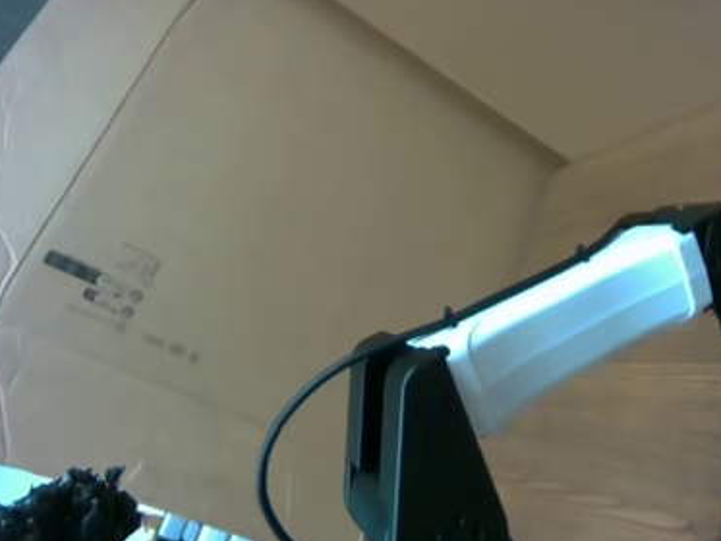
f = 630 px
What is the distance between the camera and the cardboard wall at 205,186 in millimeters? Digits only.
934
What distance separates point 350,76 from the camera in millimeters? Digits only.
1038
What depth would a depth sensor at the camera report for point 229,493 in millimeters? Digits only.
885
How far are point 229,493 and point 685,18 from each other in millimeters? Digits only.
848
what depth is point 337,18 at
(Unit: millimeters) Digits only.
1043
